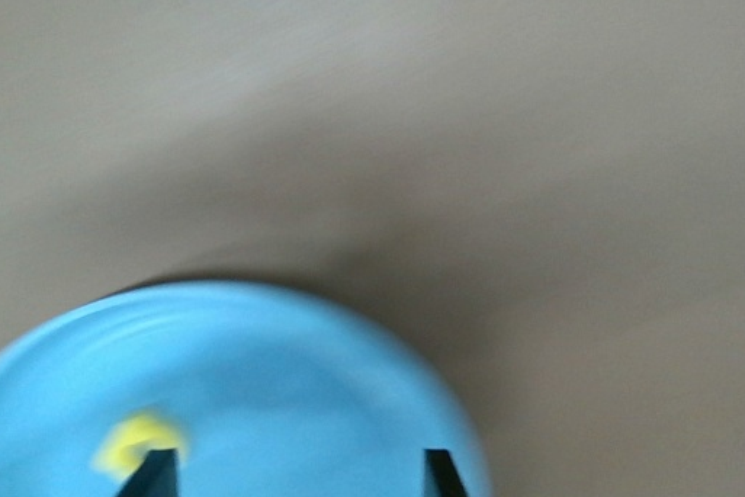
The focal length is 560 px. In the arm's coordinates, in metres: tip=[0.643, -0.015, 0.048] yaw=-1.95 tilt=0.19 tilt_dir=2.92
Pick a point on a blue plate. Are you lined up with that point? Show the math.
Blue plate: pixel (307, 411)
Going straight down, the gripper lands at: (303, 390)
Gap right in the picture ≈ 0.001 m
Gap up in the picture ≈ -0.009 m
Picture right, in the arm's axes = (cos(yaw), sin(yaw)) = (cos(-1.95), sin(-1.95)) = (-0.370, -0.929)
Picture up, in the arm's axes = (-sin(yaw), cos(yaw)) = (0.929, -0.370)
Move = gap right × picture right + gap up × picture up = 0.001 × (-0.370, -0.929) + (-0.009) × (0.929, -0.370) = (-0.009, 0.002) m
New position = tip + move = (0.643, -0.015) + (-0.009, 0.002) = (0.634, -0.013) m
Distance to move = √((-0.009)² + 0.002²) = 0.009 m
Lined up (within 0.02 m)? 0.009 < 0.02, so yes
